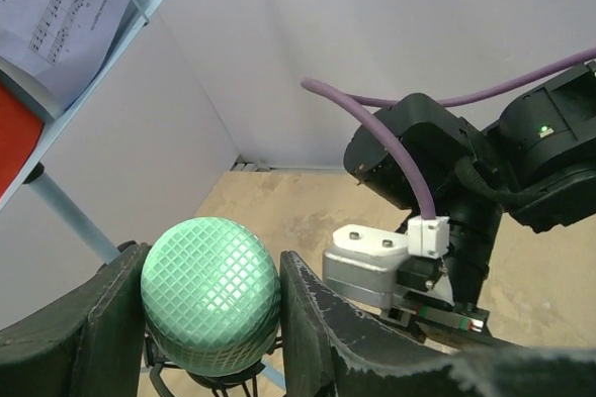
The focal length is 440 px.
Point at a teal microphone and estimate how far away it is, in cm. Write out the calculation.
Position in the image: (209, 282)
Edge pixels: (210, 217), (210, 376)
Apparent span = 376 - 217 = 159 px
Physical span ~ 4.3 cm
Depth = focal length * physical span / apparent span = 440 * 4.3 / 159 = 11.9 cm
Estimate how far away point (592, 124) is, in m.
0.243
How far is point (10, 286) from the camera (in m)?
0.669
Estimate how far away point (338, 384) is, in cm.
6.1
